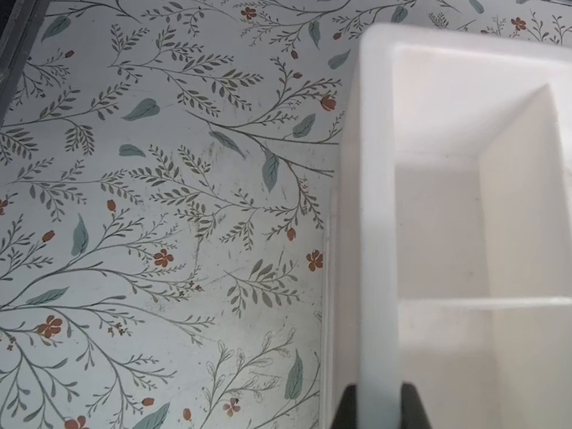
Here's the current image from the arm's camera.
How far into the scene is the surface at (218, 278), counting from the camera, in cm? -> The surface at (218, 278) sits about 35.5 centimeters away.
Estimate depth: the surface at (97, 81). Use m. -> It's 0.404 meters away.
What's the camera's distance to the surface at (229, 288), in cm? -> Roughly 35.2 centimeters from the viewpoint.
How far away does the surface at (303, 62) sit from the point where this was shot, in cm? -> About 39.8 centimeters.
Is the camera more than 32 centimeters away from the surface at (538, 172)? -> No
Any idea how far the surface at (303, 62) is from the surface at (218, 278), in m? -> About 0.217 meters, straight-line.
